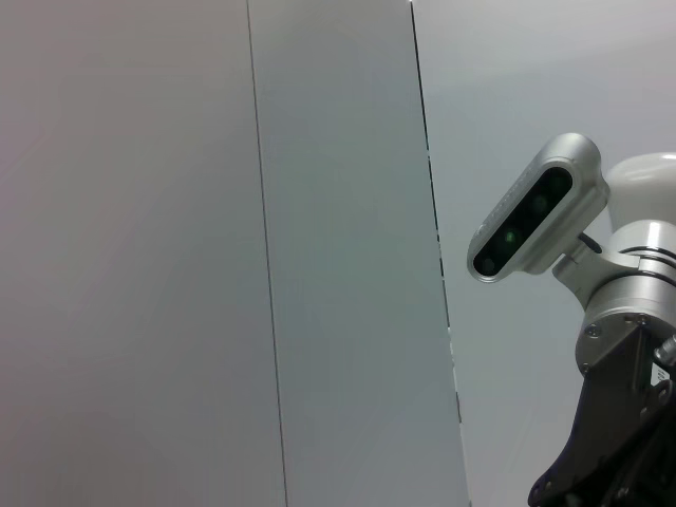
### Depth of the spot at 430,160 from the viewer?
roughly 0.965 m

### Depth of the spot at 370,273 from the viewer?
roughly 0.834 m

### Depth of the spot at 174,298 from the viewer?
roughly 0.581 m

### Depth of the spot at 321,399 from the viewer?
roughly 0.732 m

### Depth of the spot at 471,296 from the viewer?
roughly 0.942 m

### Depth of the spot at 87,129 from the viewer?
roughly 0.536 m

